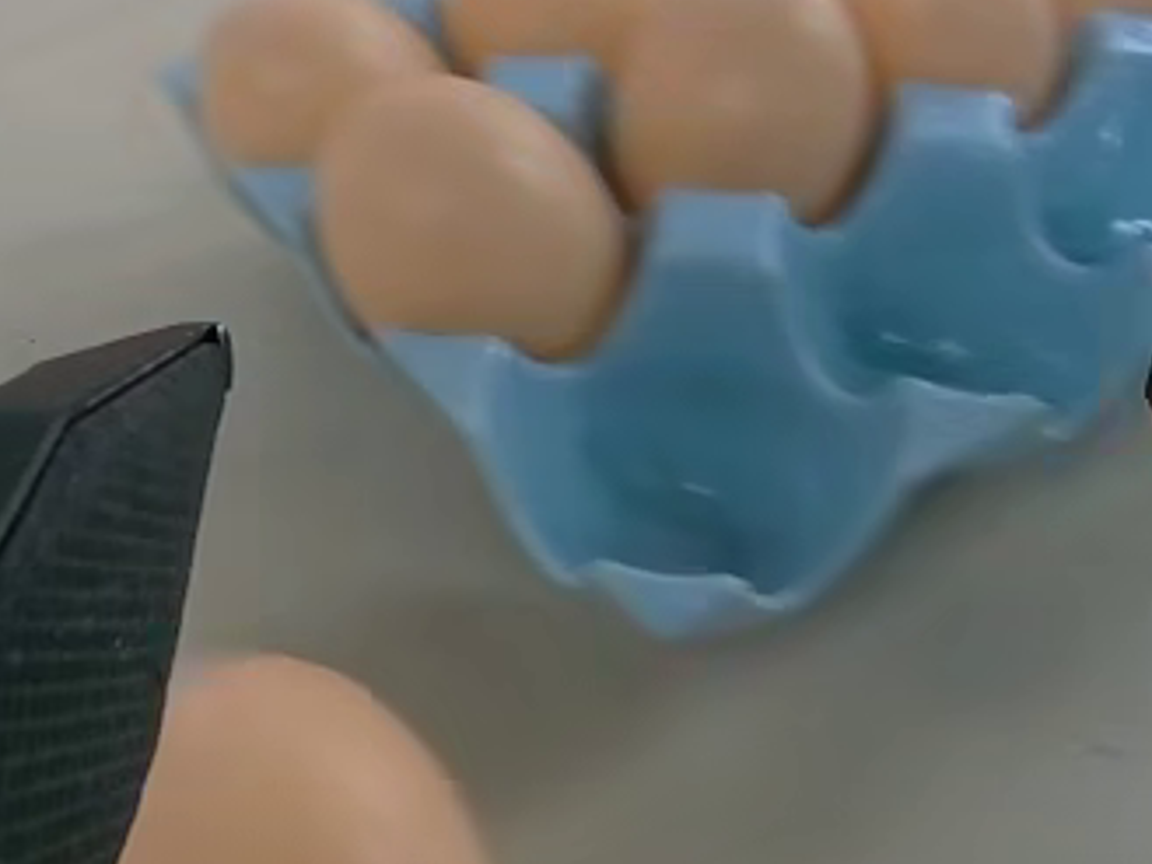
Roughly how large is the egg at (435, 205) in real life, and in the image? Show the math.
Actual size: about 4.3 cm
Endpoints: (316, 183), (626, 241)
Size in the image = sqrt((626 - 316)^2 + (241 - 183)^2) = 315 px
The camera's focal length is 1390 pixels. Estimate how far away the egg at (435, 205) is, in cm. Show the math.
Depth = focal length * actual size / size in the image = 1390 * 4.3 / 315 = 19.0 cm
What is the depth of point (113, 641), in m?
0.079
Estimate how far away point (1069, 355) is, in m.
0.194
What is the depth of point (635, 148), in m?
0.197
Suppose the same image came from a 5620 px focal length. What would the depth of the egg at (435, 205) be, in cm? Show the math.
Depth = focal length * actual size / size in the image = 5620 * 4.3 / 315 = 76.7 cm
